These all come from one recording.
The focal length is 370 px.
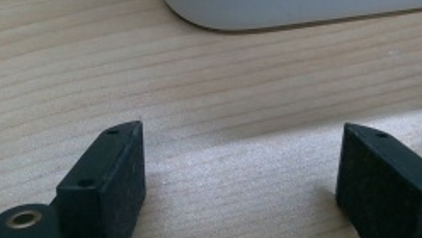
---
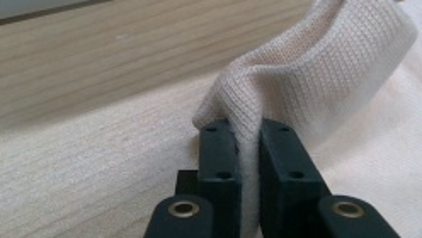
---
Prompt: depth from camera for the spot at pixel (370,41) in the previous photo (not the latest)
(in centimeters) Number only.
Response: 14.0

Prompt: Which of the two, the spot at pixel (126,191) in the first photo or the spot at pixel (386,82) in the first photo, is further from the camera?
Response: spot at pixel (386,82) in the first photo

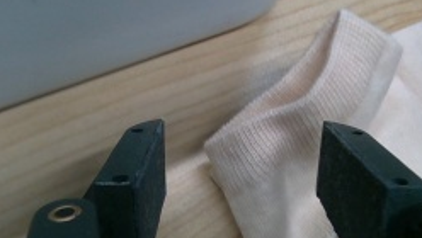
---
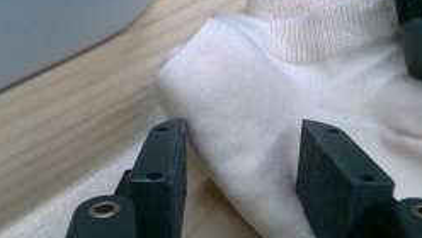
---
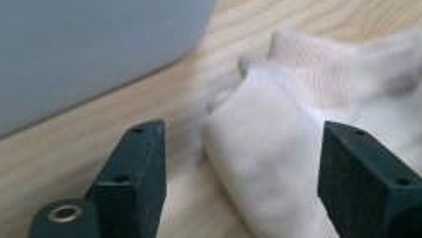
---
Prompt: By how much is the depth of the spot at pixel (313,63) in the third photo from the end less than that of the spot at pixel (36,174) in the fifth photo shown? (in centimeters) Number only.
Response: 2.3

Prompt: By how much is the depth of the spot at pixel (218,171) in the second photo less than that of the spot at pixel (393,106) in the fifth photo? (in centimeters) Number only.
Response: 8.3

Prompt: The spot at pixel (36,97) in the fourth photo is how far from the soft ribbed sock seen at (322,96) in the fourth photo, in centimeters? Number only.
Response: 9.6

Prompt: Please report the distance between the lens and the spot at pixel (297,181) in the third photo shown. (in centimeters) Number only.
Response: 10.0

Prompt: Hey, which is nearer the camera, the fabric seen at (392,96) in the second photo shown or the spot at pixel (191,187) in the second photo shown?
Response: spot at pixel (191,187) in the second photo shown

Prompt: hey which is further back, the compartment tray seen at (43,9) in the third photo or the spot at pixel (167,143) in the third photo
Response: spot at pixel (167,143) in the third photo

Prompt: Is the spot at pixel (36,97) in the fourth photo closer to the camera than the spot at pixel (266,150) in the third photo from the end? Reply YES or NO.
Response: NO

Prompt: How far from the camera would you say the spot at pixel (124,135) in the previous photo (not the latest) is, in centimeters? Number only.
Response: 12.7

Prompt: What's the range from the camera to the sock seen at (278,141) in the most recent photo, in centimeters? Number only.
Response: 11.2

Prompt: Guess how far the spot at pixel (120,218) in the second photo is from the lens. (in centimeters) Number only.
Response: 10.5

